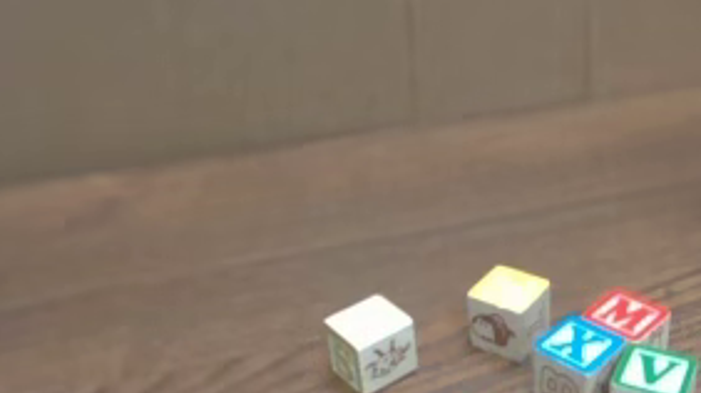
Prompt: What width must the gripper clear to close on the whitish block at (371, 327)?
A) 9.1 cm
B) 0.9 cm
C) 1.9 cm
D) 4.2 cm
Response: D

